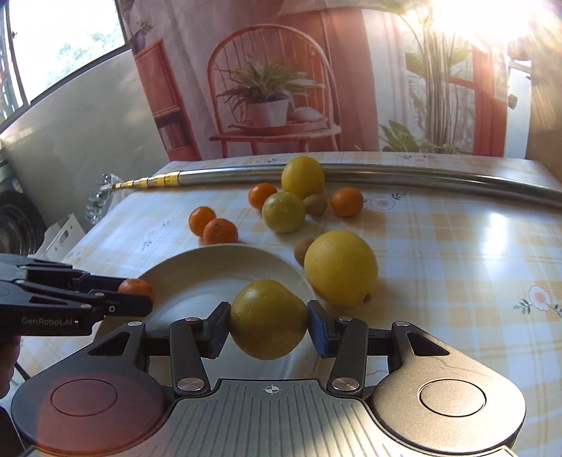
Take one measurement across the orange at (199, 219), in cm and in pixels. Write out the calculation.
Actual span: about 3.5 cm
Edges: (191, 231), (209, 207)
Span in pixels = sqrt((209 - 191)^2 + (231 - 207)^2) = 30 px
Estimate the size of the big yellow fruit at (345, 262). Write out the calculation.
Actual span: about 5.2 cm
Edges: (318, 294), (364, 241)
Span in pixels = sqrt((364 - 318)^2 + (294 - 241)^2) = 70 px
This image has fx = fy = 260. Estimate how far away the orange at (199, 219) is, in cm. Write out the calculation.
Depth = focal length * actual span / span in pixels = 260 * 3.5 / 30 = 30.3 cm
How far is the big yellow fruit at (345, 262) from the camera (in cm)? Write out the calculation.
Depth = focal length * actual span / span in pixels = 260 * 5.2 / 70 = 19.3 cm
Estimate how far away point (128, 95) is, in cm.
97.6
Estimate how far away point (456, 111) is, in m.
0.481
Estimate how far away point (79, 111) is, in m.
0.933
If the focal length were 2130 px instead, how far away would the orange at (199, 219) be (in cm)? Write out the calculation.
Depth = focal length * actual span / span in pixels = 2130 * 3.5 / 30 = 248.5 cm
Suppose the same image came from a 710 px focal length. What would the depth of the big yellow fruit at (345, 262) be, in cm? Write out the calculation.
Depth = focal length * actual span / span in pixels = 710 * 5.2 / 70 = 52.7 cm
